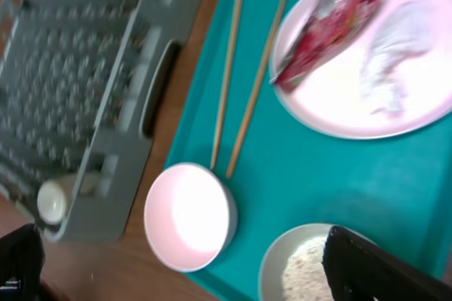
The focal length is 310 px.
Prompt: In the frame, is the round white plate seen at (441, 77) to the right or to the left of the bowl seen at (189, 204)?
Response: Right.

Prompt: To get the bowl seen at (189, 204) onto the round white plate seen at (441, 77), is the required image direction down or up?
Response: Up.

